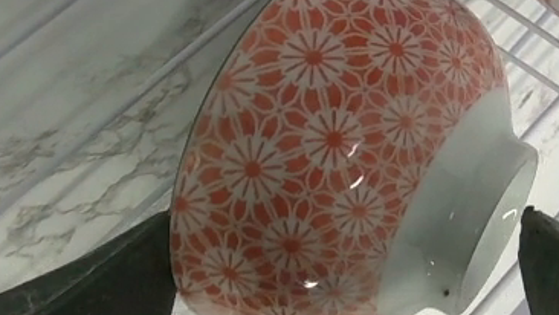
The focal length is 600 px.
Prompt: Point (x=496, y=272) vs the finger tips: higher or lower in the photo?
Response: Lower

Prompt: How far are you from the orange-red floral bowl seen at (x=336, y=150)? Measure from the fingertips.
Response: About 0.036 metres

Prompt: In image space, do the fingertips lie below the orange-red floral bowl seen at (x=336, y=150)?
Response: Yes

